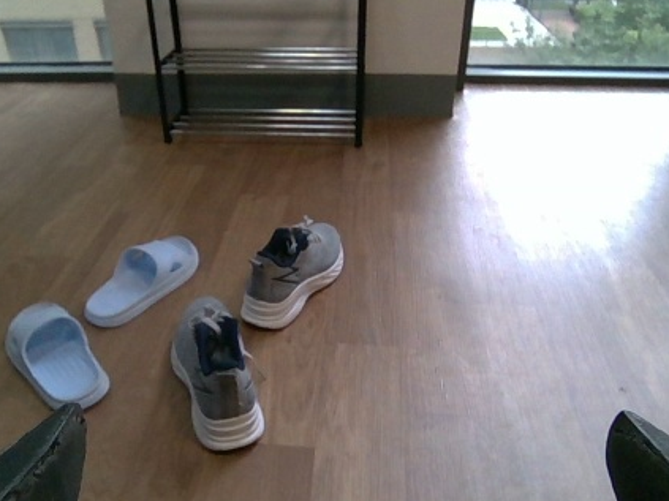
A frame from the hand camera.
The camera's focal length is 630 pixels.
**How long do you think the slipper @ (154, 269) is, in m? Leave out the unit.**
0.210

**What distance is the rack from the camera at, in m? Leave out the unit.**
1.640

